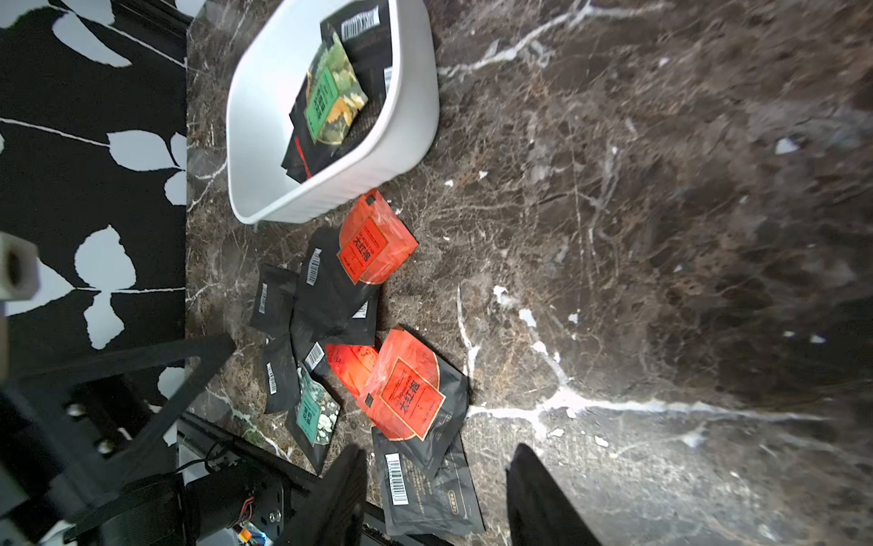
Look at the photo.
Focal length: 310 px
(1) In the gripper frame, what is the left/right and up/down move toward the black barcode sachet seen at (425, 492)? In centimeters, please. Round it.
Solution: I'd say 1 cm left and 16 cm down.
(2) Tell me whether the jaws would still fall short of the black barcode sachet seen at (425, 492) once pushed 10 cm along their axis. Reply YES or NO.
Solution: NO
